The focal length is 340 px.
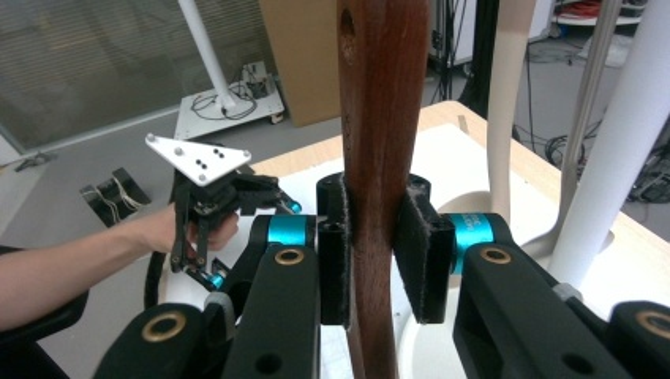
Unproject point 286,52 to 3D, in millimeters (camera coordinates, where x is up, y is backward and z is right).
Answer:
(689, -1742, -246)

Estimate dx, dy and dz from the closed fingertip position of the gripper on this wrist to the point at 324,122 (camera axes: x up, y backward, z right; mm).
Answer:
(388, -1872, -69)

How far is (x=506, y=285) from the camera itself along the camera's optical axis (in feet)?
0.203

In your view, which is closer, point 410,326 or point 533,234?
point 410,326

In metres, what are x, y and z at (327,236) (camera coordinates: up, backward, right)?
(-0.011, -0.078, -0.002)

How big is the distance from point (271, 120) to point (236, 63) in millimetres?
594

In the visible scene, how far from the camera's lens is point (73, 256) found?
0.391 metres

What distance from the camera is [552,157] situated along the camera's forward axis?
4.617 ft

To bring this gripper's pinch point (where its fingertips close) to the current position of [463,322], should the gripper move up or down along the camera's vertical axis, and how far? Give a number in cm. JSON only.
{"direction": "down", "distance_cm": 2.3}

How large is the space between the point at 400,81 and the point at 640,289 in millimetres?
408

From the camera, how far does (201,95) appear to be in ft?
7.946

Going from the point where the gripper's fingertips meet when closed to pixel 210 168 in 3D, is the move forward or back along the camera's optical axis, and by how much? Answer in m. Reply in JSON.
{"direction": "forward", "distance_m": 0.225}

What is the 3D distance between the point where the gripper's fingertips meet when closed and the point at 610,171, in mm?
114

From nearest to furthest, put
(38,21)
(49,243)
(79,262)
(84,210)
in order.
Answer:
1. (79,262)
2. (49,243)
3. (84,210)
4. (38,21)

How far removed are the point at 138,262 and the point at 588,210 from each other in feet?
5.160

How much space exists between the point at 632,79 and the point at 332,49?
1.797m

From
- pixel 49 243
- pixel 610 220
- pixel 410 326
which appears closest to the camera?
pixel 610 220

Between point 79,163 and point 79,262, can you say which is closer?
point 79,262

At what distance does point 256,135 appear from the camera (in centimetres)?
202.0

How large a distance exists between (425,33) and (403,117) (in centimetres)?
1.8

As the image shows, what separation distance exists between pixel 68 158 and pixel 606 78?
3296 mm

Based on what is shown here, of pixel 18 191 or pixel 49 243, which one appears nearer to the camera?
pixel 49 243

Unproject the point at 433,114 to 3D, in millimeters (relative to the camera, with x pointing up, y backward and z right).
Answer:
(147, -681, 195)

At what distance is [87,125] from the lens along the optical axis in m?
2.438

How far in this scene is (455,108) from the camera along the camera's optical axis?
68.5cm

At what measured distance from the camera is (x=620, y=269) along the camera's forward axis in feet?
1.169

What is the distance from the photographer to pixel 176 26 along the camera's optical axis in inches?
87.08
